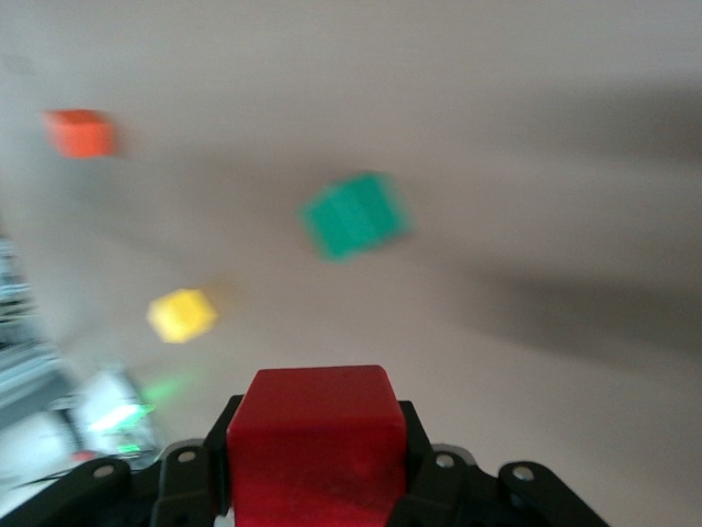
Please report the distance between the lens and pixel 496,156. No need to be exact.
11 in

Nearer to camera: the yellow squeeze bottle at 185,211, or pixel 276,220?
not in the image

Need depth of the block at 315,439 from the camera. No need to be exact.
5 in

